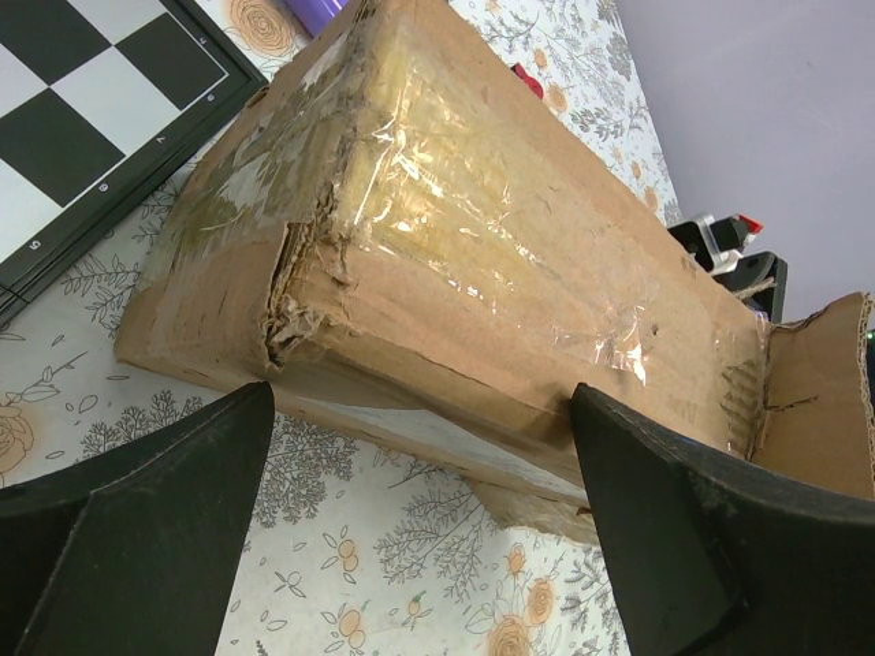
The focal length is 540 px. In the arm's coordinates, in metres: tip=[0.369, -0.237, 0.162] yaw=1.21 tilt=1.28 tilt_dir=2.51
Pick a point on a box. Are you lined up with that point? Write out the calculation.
Box: pixel (397, 245)
Spot straight below the gripper: (421, 397)
Error right in the picture ≈ -0.035 m
Error up in the picture ≈ 0.023 m
Picture right, in the arm's axes = (cos(yaw), sin(yaw)) = (cos(1.21), sin(1.21)) = (0.353, 0.936)
Picture up, in the arm's axes = (-sin(yaw), cos(yaw)) = (-0.936, 0.353)
Move = error right * picture right + error up * picture up = -0.035 * (0.353, 0.936) + 0.023 * (-0.936, 0.353) = (-0.034, -0.025) m
Target = tip + move = (0.369, -0.237) + (-0.034, -0.025) = (0.335, -0.262) m
Distance to move = sqrt((-0.034)^2 + (-0.025)^2) = 0.042 m
Lined up (within 0.02 m)? 0.042 >= 0.02, so no
